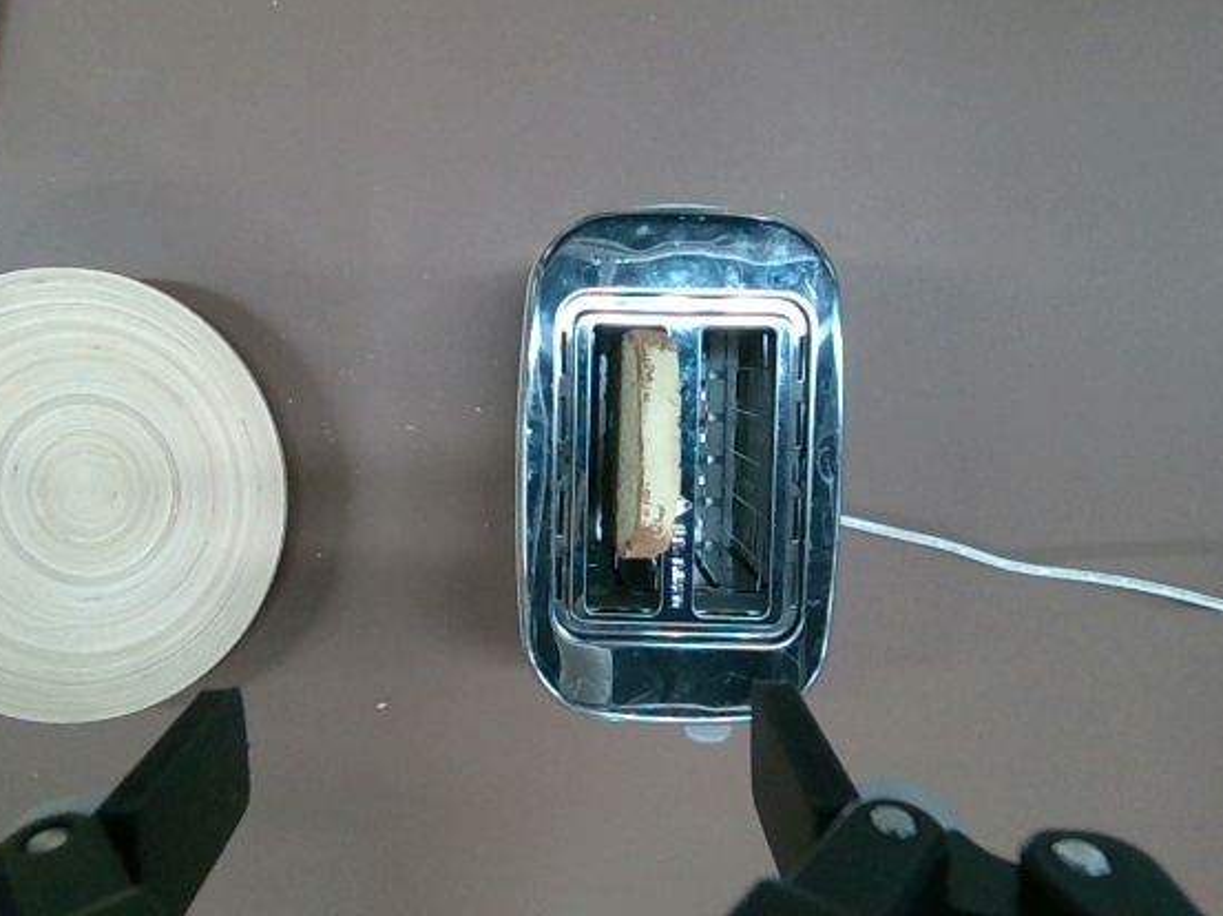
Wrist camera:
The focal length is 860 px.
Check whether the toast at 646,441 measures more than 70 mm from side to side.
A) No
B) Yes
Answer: A) No
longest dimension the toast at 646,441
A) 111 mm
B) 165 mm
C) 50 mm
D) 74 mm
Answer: A) 111 mm
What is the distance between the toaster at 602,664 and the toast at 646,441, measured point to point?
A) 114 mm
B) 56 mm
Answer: A) 114 mm
